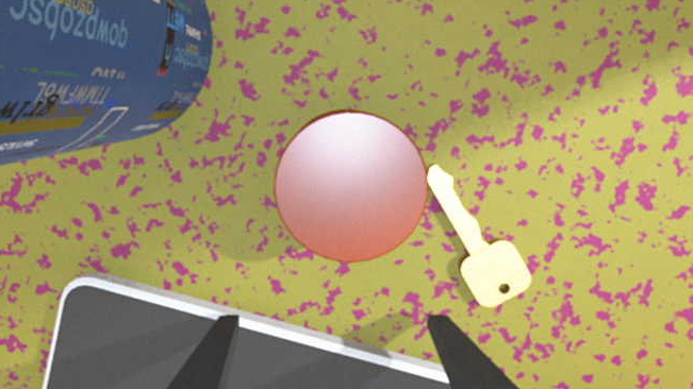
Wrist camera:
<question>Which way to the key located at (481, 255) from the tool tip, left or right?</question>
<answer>right</answer>
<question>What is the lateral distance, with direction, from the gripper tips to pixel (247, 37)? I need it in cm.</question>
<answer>left 2.8 cm</answer>
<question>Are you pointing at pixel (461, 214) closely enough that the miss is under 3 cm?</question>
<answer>no</answer>
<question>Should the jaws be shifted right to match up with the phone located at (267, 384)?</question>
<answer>no</answer>
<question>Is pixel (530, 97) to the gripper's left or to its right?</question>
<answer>right</answer>
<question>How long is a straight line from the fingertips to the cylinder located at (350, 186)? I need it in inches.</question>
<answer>2.1 in</answer>
